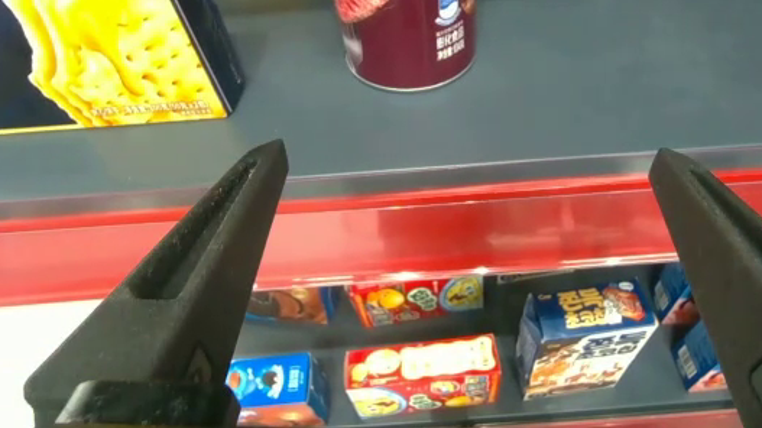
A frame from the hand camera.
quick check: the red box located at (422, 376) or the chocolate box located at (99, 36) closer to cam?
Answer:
the chocolate box
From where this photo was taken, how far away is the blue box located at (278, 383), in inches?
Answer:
17.5 inches
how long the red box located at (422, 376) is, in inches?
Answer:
5.8 inches
